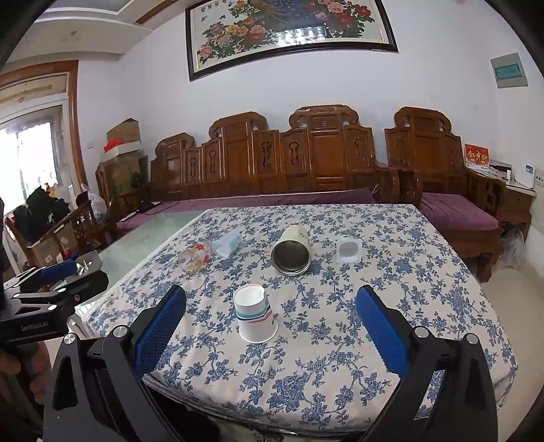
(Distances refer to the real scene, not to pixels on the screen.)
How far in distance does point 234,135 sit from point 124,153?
119.4cm

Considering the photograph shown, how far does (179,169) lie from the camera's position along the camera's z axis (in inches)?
72.00

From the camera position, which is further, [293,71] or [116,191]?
[116,191]

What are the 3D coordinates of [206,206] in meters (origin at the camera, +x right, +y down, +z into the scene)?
(-0.479, -0.169, 1.513)

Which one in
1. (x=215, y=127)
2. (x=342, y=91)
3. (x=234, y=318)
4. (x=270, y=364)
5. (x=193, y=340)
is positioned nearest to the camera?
(x=270, y=364)

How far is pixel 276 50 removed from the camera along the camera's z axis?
1220 millimetres

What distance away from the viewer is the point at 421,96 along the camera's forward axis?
3.470 feet

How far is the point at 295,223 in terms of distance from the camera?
29.49 inches

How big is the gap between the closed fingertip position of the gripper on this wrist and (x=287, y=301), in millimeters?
298

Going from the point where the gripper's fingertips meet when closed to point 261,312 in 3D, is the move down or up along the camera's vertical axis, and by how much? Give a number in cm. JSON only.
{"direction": "down", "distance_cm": 9.1}

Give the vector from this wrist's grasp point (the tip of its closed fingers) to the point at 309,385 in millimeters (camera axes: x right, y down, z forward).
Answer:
(53, 184, 104)

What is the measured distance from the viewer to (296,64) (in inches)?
49.44

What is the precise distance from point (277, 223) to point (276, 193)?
80.8cm

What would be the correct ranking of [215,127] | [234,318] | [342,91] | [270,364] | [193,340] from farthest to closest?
[215,127] → [342,91] → [234,318] → [193,340] → [270,364]

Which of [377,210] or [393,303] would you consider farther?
[377,210]

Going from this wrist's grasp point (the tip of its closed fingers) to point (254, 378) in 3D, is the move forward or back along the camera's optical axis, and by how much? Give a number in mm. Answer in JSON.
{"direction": "forward", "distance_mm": 125}

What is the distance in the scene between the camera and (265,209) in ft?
3.015

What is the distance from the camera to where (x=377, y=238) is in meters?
0.573

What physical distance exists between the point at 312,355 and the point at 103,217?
208.1cm

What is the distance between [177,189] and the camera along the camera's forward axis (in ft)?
6.128

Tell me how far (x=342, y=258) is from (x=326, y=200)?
84.0cm

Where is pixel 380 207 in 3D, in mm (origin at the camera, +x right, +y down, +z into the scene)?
(454, -88, 781)

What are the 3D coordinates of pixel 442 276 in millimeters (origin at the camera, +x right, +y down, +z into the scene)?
(402, 112, 361)

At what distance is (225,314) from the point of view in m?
0.389

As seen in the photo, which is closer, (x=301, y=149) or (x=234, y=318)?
(x=234, y=318)

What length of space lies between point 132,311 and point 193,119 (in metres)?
1.798

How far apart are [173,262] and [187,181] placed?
143.6cm
